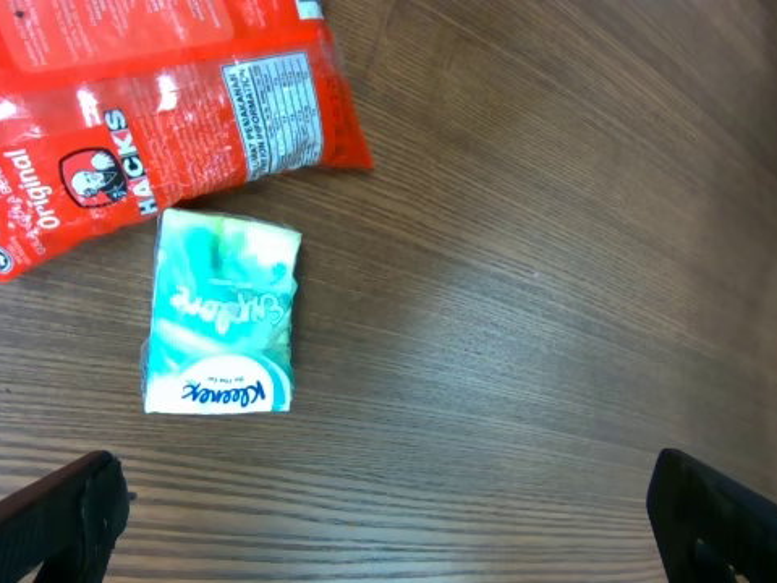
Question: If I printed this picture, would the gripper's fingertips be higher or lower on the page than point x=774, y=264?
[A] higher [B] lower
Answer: [B]

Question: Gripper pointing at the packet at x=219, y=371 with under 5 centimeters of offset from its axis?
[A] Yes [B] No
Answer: [B]

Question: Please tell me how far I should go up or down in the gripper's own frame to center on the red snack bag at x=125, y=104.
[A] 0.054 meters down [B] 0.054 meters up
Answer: [B]

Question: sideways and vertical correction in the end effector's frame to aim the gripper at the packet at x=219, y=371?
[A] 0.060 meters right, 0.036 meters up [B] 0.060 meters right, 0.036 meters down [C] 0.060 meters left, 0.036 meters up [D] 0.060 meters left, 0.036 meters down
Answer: [D]

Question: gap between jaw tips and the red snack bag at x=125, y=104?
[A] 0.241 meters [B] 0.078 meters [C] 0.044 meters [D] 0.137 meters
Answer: [D]

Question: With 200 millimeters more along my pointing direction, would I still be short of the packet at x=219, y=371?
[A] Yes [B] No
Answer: [B]

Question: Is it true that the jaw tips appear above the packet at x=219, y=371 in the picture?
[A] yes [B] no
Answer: [B]

